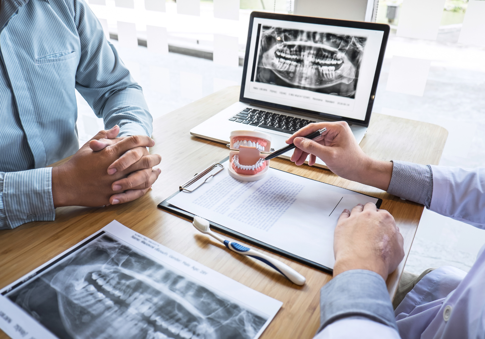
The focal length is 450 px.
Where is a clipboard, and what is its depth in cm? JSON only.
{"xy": [232, 232], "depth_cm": 63.7}
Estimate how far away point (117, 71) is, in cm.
97.4
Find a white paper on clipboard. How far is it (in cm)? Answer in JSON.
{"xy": [275, 210], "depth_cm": 68.4}
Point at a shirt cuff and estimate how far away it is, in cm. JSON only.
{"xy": [356, 298], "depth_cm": 52.6}
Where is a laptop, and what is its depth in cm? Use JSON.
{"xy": [303, 77], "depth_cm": 97.4}
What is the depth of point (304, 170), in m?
0.810
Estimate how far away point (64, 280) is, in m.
0.559
